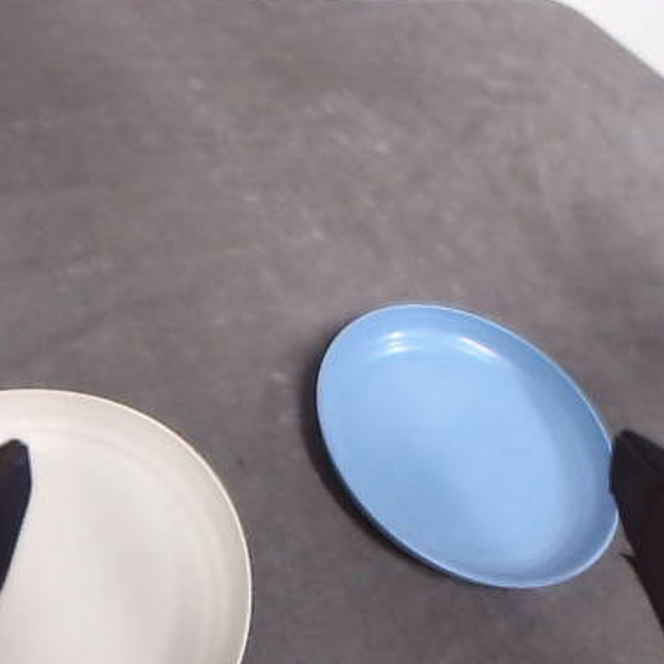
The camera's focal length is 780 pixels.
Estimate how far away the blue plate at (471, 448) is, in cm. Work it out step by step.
Physical size ~ 20.0 cm
Edge pixels: (347, 325), (588, 565)
Size in the image = sqrt((588 - 347)**2 + (565 - 325)**2) = 340 px
Distance = focal length * physical size / size in the image = 780 * 20.0 / 340 = 45.9 cm
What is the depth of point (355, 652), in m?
0.393
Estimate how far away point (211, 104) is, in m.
0.703
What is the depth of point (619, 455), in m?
0.119
